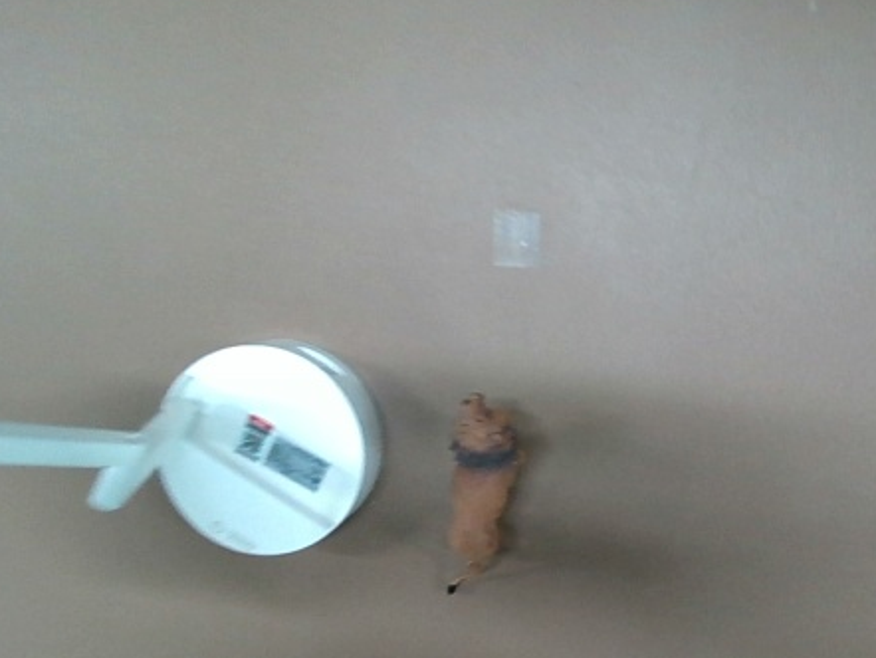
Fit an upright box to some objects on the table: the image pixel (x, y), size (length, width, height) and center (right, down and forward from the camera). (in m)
- brown dog figurine: [488, 456], [0.105, 0.032, 0.076], [0.027, 0.084, 0.399] m

